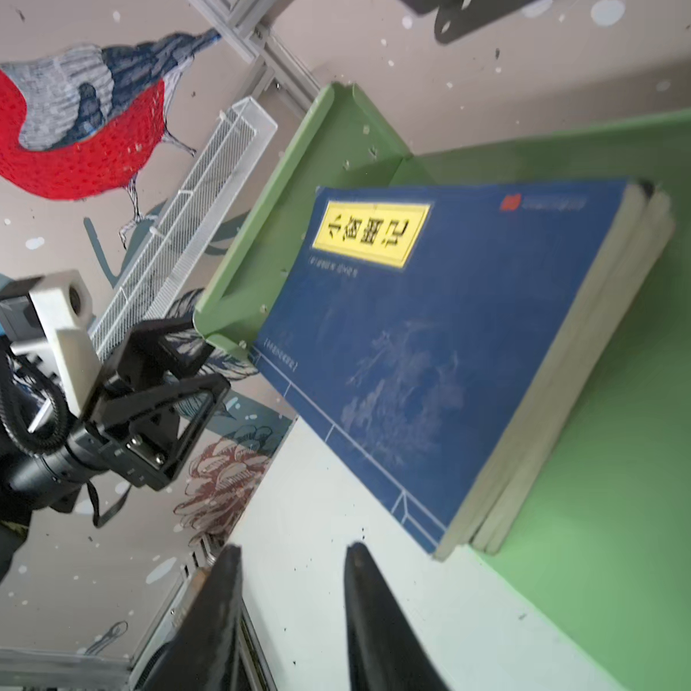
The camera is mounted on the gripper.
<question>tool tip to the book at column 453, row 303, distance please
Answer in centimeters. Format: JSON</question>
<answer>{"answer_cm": 11.0}</answer>
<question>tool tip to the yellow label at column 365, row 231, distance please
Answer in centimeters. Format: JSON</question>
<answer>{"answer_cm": 17.1}</answer>
